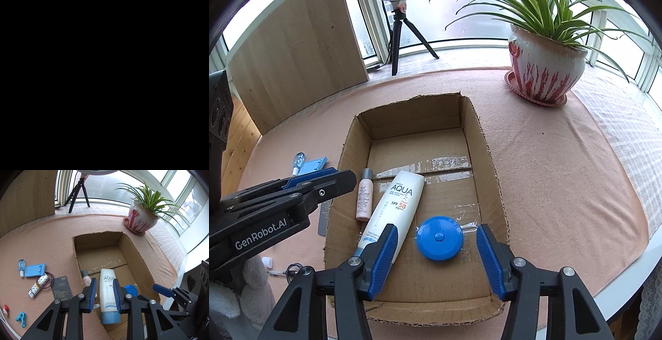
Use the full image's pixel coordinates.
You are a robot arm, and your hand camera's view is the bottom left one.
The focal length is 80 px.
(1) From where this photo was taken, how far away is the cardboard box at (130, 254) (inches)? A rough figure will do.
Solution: 10 in
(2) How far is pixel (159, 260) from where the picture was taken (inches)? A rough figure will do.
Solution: 14 in
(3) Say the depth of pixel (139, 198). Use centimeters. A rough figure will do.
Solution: 27 cm
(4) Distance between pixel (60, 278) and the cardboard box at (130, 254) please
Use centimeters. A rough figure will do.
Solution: 22 cm
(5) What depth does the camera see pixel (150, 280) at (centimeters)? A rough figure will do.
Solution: 19 cm
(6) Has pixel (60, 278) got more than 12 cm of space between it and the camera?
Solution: Yes
